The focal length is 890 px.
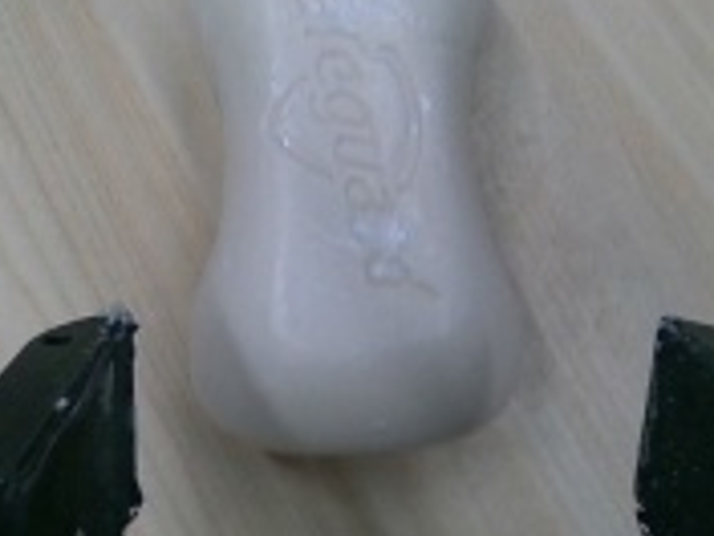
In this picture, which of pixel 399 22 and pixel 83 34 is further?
pixel 83 34

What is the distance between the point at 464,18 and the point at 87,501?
0.096 meters

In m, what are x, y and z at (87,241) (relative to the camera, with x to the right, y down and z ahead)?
(-0.048, -0.005, 0.155)

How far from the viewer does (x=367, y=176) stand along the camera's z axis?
0.130 meters

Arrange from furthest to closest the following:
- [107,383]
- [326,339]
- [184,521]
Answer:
[184,521], [326,339], [107,383]

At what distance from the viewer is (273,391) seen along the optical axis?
12.7 centimetres

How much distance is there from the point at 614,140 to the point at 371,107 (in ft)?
0.199

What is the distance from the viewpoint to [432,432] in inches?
5.20

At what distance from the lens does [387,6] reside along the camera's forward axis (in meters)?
0.137

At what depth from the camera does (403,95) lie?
0.439 ft

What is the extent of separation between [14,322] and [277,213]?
0.183 ft

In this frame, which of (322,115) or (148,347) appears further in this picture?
(148,347)

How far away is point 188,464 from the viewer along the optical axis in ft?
0.491

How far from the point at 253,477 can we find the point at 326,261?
4.6cm

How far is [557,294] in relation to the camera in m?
0.164

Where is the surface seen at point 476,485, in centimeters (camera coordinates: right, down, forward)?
(2.1, 3.8, 15.6)

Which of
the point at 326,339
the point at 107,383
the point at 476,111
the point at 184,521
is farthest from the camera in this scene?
the point at 476,111

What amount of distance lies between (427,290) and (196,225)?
0.050 meters

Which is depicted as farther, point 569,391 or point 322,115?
point 569,391

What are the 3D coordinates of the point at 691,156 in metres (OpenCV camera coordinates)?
(0.063, -0.021, 0.173)

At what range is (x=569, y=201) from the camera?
0.168 metres

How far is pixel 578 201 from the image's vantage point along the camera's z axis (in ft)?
0.552
